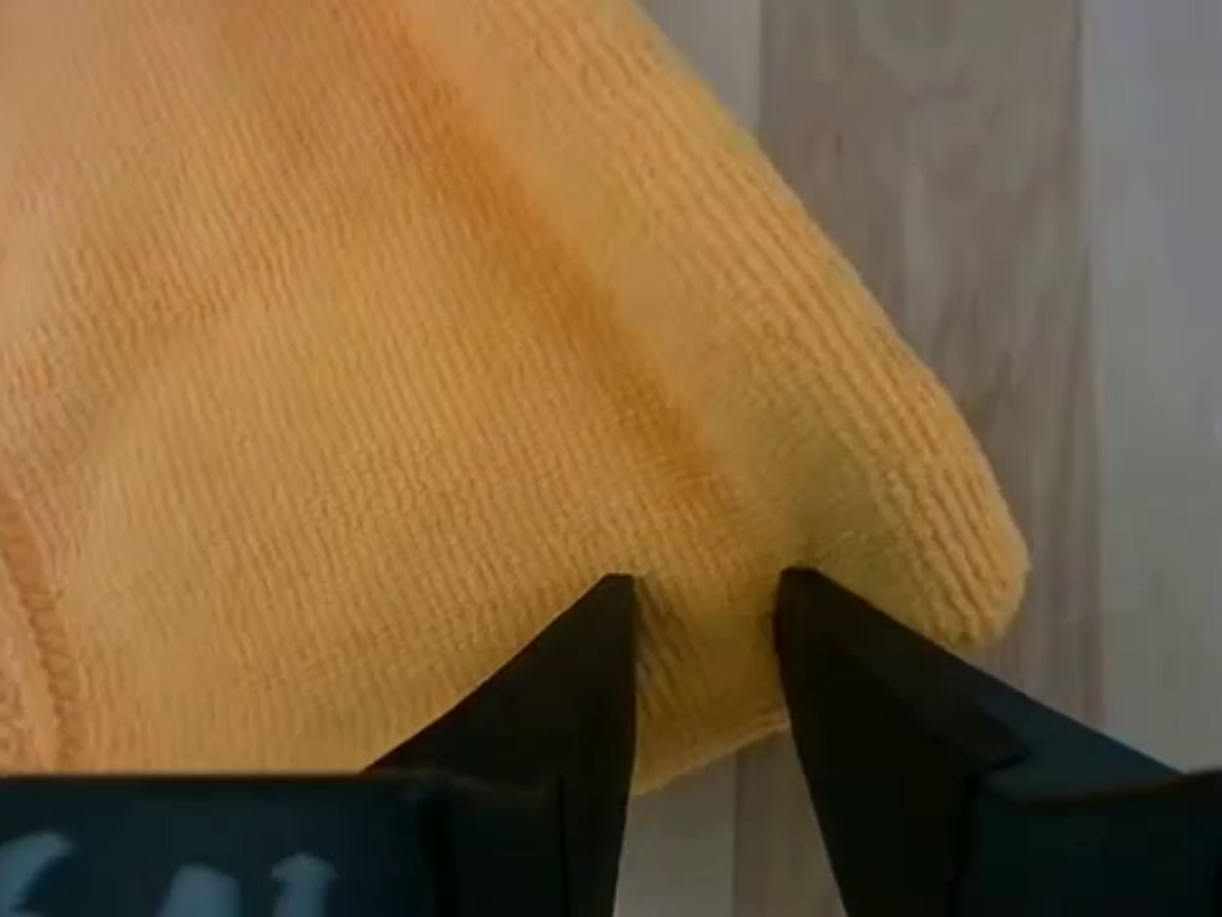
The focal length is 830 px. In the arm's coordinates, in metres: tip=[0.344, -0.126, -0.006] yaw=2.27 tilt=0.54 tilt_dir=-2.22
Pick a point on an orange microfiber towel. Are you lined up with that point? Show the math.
Orange microfiber towel: pixel (344, 322)
Spot straight below the gripper: (702, 610)
Error right in the picture ≈ -0.050 m
Error up in the picture ≈ 0.041 m
Picture right, in the arm's axes = (cos(yaw), sin(yaw)) = (cos(2.27), sin(2.27)) = (-0.644, 0.765)
Picture up, in the arm's axes = (-sin(yaw), cos(yaw)) = (-0.765, -0.644)
Move = error right · picture right + error up · picture up = -0.050 · (-0.644, 0.765) + 0.041 · (-0.765, -0.644) = (0.001, -0.065) m
New position = tip + move = (0.344, -0.126) + (0.001, -0.065) = (0.345, -0.191) m
Length of the move = √(0.001² + (-0.065)²) = 0.065 m
Lined up (within 0.02 m)? 0.065 ≥ 0.02, so no
